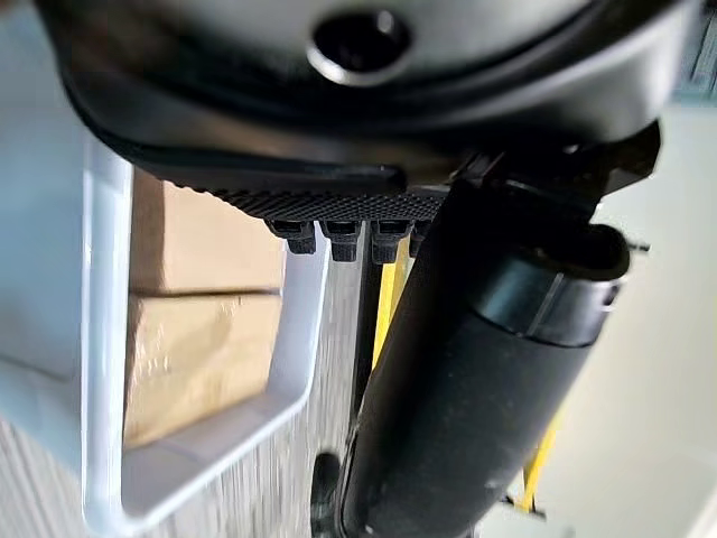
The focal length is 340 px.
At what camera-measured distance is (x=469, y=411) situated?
0.064m

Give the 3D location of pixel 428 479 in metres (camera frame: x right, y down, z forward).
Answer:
(0.012, 0.043, 0.075)

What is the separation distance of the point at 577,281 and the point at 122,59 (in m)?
0.069

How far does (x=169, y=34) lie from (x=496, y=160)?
4.7 centimetres

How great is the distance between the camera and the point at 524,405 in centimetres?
6.1

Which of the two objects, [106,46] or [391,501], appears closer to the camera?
[106,46]

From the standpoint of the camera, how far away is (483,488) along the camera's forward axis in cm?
7.4

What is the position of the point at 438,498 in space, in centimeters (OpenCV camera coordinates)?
(1.4, 4.9, 7.8)

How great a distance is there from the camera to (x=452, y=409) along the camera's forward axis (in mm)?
65

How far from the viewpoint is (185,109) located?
4.9 centimetres

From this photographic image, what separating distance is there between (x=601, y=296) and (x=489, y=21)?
41 millimetres

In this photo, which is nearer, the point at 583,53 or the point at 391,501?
the point at 583,53

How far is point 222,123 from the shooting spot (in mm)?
50

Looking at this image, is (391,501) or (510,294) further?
(391,501)

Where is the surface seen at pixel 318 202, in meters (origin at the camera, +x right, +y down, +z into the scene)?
(-0.014, -0.020, 0.085)

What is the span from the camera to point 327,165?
56 mm

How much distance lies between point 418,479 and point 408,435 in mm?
12

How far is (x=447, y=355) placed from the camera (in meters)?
0.061

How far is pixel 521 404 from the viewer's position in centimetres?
6.1

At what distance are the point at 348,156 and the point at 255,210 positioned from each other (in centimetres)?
5.1
